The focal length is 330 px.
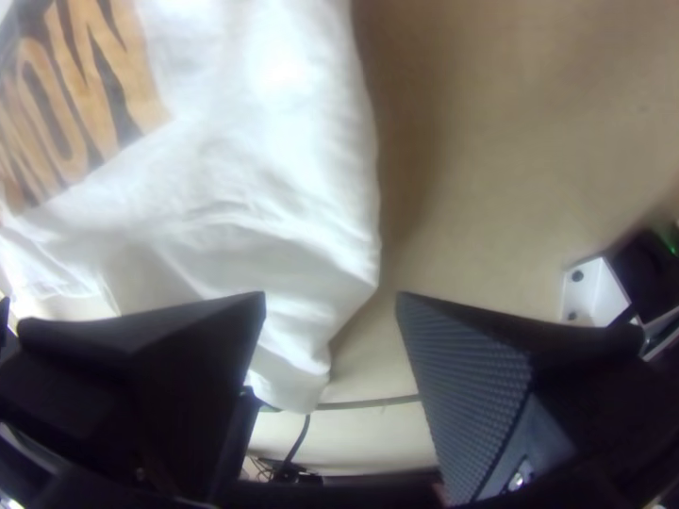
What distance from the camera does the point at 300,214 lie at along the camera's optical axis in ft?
0.44

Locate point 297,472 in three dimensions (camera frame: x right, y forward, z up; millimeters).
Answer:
(-85, 572, -470)

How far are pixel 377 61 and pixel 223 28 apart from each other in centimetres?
5.7

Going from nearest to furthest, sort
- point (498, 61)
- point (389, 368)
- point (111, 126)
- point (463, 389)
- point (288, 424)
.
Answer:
point (463, 389) < point (498, 61) < point (111, 126) < point (389, 368) < point (288, 424)

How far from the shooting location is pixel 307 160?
0.377ft

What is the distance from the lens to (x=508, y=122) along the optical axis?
0.11 meters

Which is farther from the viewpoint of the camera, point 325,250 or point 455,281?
point 455,281

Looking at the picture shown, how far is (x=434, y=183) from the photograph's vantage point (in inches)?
5.11

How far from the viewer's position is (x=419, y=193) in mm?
134

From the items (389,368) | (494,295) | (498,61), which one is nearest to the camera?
(498,61)

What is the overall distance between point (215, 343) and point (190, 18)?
110mm

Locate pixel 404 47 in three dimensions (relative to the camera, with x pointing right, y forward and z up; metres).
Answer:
(0.023, 0.095, 0.072)

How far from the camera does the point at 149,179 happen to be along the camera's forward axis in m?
0.14

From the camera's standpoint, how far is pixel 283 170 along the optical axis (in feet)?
0.41

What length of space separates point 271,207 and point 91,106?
0.12m

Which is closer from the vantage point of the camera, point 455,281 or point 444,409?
point 444,409

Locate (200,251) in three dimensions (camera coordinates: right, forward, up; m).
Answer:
(-0.077, 0.168, 0.000)

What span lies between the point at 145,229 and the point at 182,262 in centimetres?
3.1

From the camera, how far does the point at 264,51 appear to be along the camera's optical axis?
9.2 cm

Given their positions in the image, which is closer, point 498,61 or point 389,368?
point 498,61

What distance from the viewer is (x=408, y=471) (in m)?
0.49

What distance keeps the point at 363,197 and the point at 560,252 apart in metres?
0.11

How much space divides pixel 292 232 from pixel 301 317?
45mm
